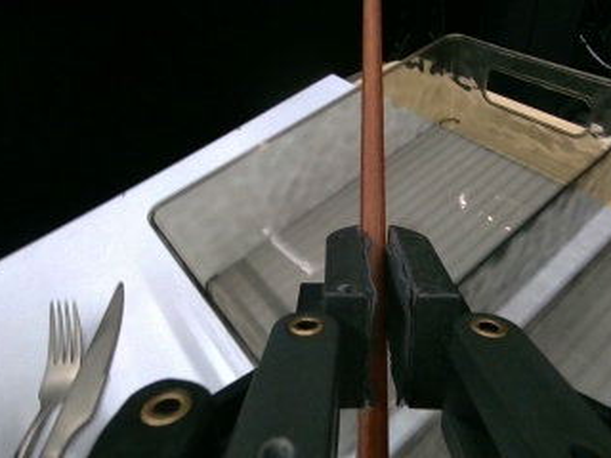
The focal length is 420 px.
**distance from camera to the spot at column 134, row 275 in mm?**
314 mm

**Tell me if the spot at column 50, row 44 is farther away than the spot at column 497, row 163. Write 1 for yes and 0 for no.**
1

**Which of the spot at column 205, row 376 or the spot at column 176, row 100 is the shorter distance from the camera?**
the spot at column 205, row 376

**Could you work out the distance between the spot at column 205, row 376 and the spot at column 497, row 163 in mm?**
257 mm

**which one closer to camera, the spot at column 480, row 279 or the spot at column 266, row 283?**
the spot at column 480, row 279

**If I drew a straight line from the spot at column 50, row 44 to the spot at column 134, row 275, how long would it be in mm?**
233 mm

